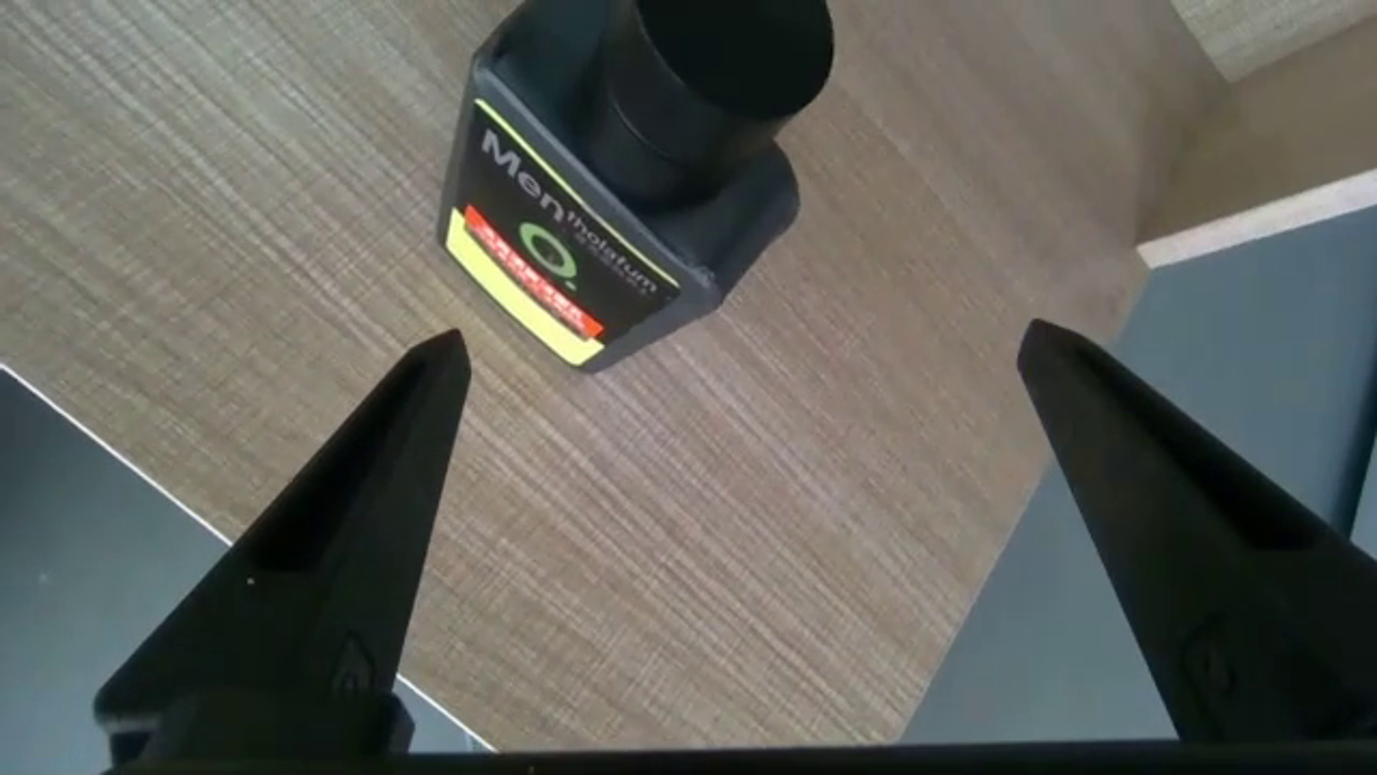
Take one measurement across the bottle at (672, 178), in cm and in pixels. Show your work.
Physical size ≈ 6.8 cm
Edges: (459, 129), (796, 207)
Size in the image = sqrt((796 - 459)^2 + (207 - 129)^2) = 346 px
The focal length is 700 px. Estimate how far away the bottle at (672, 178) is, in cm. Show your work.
Depth = focal length * physical size / size in the image = 700 * 6.8 / 346 = 13.8 cm
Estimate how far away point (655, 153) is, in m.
0.114
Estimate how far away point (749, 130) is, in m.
0.104
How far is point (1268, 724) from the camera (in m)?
0.070
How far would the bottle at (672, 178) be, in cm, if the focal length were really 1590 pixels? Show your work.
Depth = focal length * physical size / size in the image = 1590 * 6.8 / 346 = 31.2 cm
